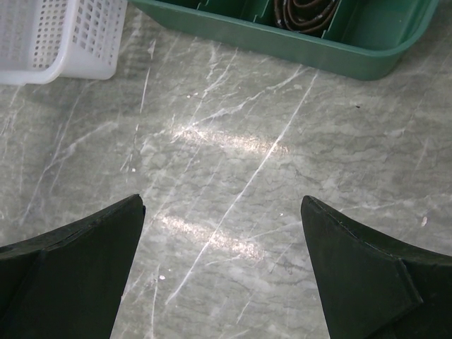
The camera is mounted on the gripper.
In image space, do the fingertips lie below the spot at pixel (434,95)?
yes

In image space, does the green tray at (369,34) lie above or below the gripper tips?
above

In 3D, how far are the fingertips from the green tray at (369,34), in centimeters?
23.8

